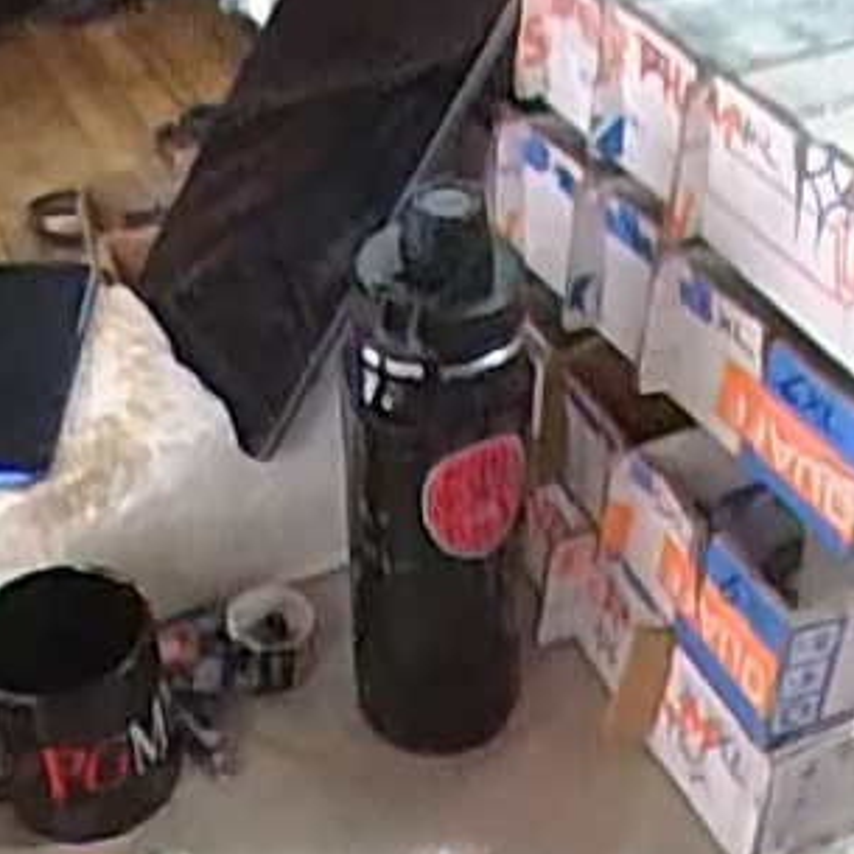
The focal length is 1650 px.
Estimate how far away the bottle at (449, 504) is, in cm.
72.4
